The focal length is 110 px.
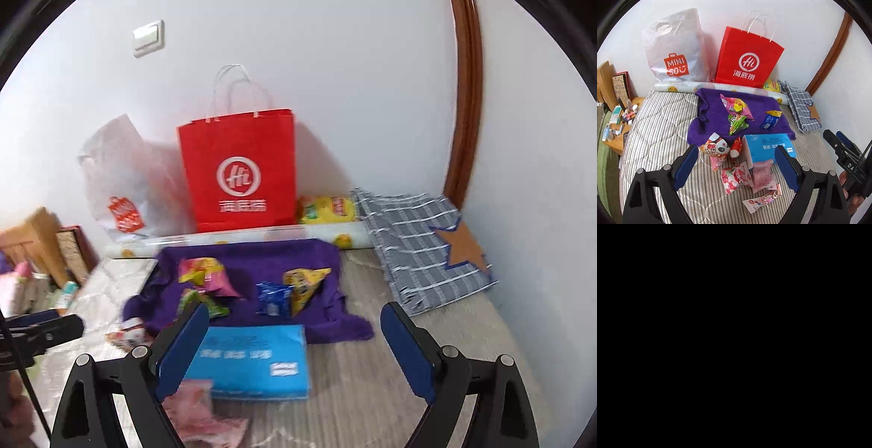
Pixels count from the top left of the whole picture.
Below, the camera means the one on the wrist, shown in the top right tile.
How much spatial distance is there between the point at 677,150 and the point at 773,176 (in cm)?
27.4

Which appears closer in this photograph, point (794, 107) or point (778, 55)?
point (778, 55)

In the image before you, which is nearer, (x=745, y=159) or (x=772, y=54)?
(x=745, y=159)

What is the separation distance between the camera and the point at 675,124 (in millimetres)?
287

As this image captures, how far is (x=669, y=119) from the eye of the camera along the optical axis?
290mm

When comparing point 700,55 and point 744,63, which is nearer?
point 700,55

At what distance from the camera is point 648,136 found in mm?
225

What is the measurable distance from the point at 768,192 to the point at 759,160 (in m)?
0.110

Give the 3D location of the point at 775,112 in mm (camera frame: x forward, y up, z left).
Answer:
(367, 18, -143)

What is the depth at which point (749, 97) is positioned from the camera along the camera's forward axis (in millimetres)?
450

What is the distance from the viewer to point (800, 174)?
6.2 centimetres

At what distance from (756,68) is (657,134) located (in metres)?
0.445

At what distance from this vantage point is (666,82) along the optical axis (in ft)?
1.083

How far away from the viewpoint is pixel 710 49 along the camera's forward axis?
40.6 centimetres

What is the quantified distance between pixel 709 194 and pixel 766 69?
489 millimetres

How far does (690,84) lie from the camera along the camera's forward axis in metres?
0.363

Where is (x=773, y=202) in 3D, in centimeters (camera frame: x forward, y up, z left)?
(20.8, -23.3, -10.3)

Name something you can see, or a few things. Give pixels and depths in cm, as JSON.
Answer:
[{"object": "blue-yellow packet", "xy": [770, 119], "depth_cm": 35.2}, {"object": "small red packet", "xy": [736, 148], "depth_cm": 24.4}, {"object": "striped bed", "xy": [657, 131], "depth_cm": 24.8}, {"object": "pink packet", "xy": [736, 106], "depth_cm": 31.3}, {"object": "panda packet", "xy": [715, 148], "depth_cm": 21.1}, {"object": "green packet", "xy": [737, 125], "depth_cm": 29.1}]
